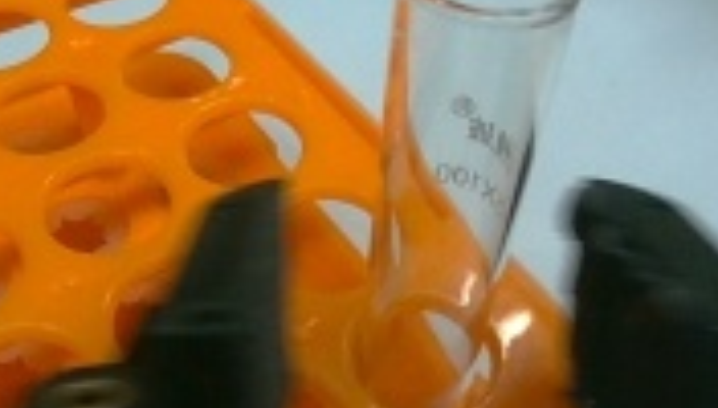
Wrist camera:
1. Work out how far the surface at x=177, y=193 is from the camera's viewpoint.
12.9 centimetres.
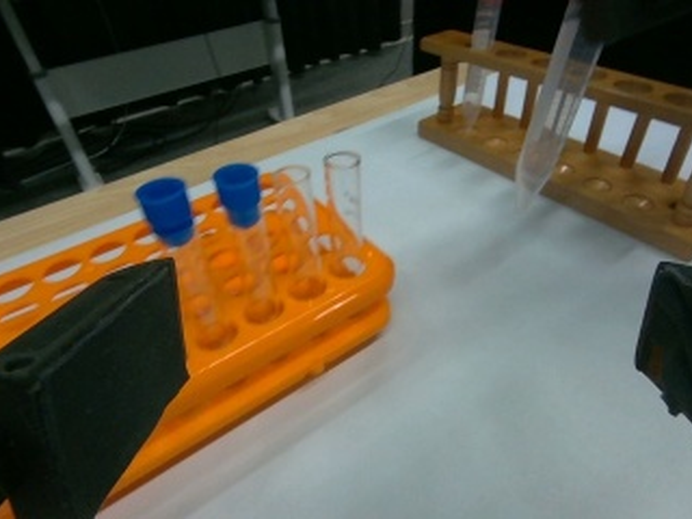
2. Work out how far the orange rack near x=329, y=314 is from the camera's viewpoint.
21.1 centimetres.
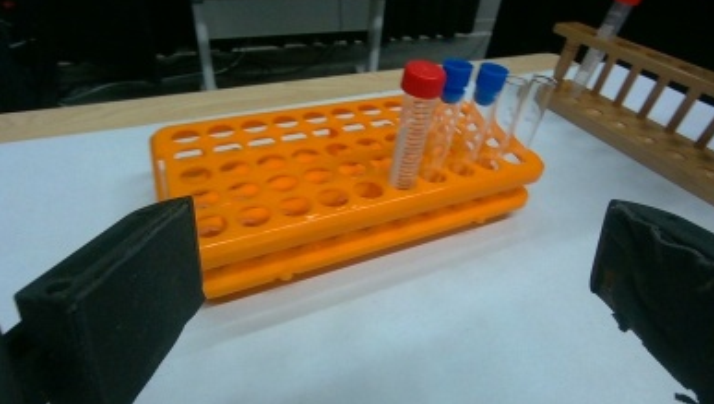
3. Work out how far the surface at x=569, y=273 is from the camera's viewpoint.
26.3 centimetres.
